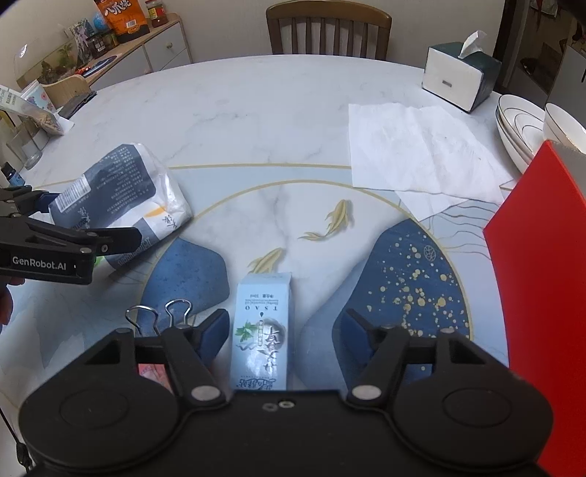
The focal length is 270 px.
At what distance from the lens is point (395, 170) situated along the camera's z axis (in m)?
0.233

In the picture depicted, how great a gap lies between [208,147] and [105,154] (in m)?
0.167

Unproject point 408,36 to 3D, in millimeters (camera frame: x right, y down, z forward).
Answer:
(470, -826, 734)

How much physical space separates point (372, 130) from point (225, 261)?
0.203 meters

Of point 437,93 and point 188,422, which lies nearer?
point 188,422

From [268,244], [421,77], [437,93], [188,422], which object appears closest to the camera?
[188,422]

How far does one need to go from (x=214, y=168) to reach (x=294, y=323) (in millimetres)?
168

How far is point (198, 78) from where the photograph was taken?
37.6 centimetres

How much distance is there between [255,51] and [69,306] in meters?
1.119

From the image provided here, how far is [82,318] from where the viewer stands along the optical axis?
18.2 centimetres

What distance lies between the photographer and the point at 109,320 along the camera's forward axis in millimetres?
181

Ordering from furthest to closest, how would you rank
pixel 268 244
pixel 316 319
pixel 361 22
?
pixel 361 22
pixel 268 244
pixel 316 319

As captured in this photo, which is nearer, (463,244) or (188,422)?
(188,422)

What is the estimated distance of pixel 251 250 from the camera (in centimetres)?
20.4

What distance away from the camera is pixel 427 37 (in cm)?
70.8

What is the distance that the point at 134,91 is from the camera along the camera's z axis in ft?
1.298

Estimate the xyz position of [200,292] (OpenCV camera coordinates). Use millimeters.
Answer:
(-63, 30, 189)

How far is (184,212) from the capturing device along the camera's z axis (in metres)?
0.211

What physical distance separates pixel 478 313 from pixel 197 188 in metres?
0.261

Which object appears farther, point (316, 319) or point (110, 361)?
point (316, 319)

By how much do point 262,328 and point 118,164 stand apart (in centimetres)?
17.9

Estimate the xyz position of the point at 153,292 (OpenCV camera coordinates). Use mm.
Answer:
(-103, 32, 191)

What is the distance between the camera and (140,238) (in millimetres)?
187
